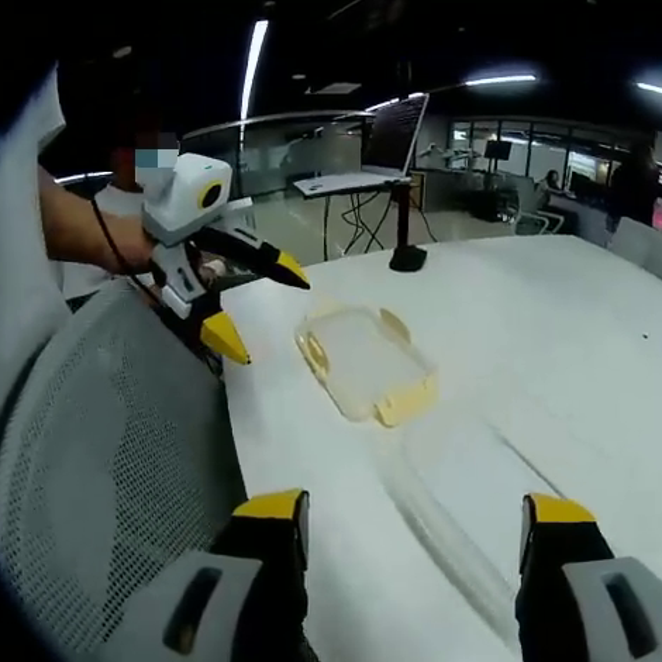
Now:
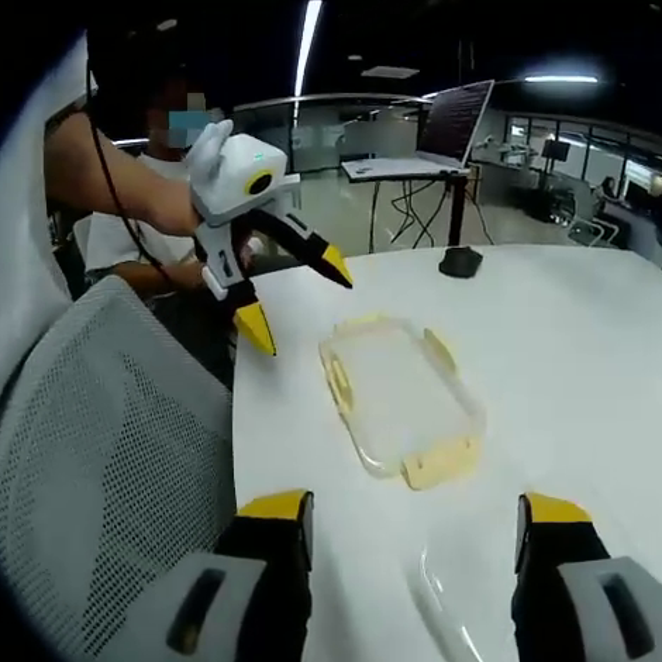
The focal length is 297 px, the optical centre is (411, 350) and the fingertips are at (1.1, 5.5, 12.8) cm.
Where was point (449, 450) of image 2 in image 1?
[412, 392]
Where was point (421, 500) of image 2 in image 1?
[394, 433]
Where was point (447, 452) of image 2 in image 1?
[410, 394]
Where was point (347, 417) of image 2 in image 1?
[324, 381]
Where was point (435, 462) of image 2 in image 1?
[402, 402]
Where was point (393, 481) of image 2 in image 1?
[369, 422]
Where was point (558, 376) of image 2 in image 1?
[503, 336]
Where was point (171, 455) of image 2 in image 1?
[173, 444]
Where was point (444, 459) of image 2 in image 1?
[409, 399]
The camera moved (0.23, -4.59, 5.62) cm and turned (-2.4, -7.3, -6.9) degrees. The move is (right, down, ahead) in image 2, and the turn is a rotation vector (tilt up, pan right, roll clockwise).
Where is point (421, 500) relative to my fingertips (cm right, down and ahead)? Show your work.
Same point in image 1: (394, 433)
Lens distortion: too large to triangulate
Depth by eye ≈ 19.2 cm
Right of the camera ≈ 0.8 cm
Down from the camera ≈ 10.7 cm
From the fingertips = (right, down, depth) - fingertips = (0.8, 10.7, 19.2) - (1.1, 5.5, 12.8) = (-0.3, 5.2, 6.4) cm
If I closed now, would that point be between the fingertips? no
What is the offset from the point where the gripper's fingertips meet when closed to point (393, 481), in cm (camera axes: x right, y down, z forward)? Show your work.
Same point in image 1: (369, 422)
Lens distortion: too large to triangulate
Depth by eye ≈ 20.3 cm
Right of the camera ≈ -1.3 cm
Down from the camera ≈ 9.6 cm
From the fingertips = (right, down, depth) - fingertips = (-1.3, 9.6, 20.3) - (1.1, 5.5, 12.8) = (-2.4, 4.1, 7.5) cm
If I closed now, would that point be between the fingertips? no
